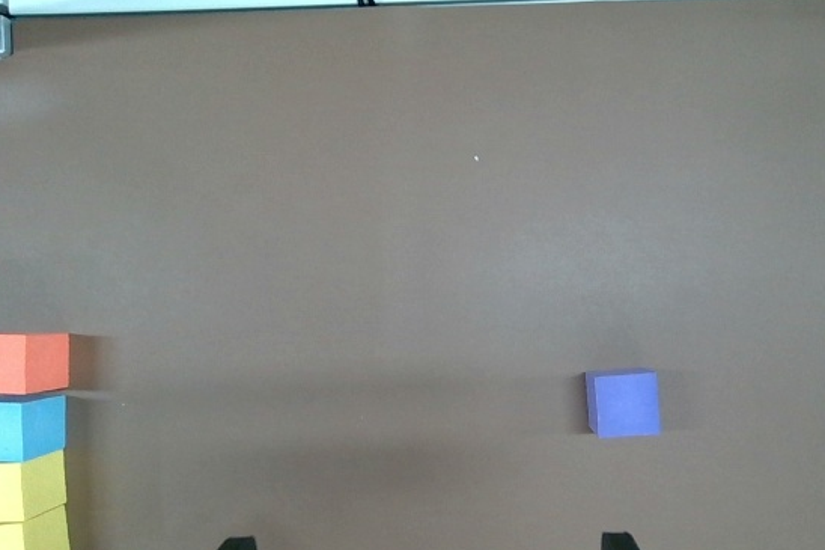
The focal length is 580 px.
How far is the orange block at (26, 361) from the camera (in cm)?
58.0
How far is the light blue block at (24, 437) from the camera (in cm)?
59.9
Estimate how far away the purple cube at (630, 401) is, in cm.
55.4
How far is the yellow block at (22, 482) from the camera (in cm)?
60.1
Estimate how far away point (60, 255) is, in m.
0.64
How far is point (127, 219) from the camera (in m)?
0.63
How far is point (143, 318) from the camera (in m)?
0.64
